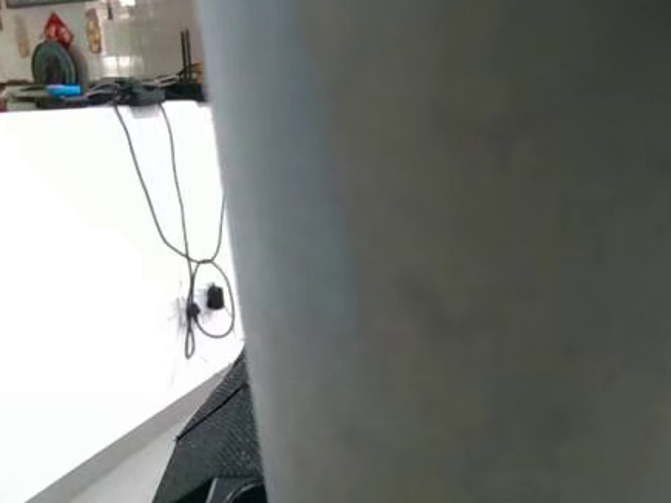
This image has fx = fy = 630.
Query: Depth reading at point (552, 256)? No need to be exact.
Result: 50 millimeters
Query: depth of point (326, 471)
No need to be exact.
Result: 61 millimeters
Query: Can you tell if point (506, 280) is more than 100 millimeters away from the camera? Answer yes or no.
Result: No
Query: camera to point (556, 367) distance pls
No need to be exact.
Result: 52 millimeters
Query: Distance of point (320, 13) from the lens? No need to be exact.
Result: 50 millimeters
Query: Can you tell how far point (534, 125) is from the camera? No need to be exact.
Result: 48 millimeters
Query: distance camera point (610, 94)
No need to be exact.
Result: 47 millimeters
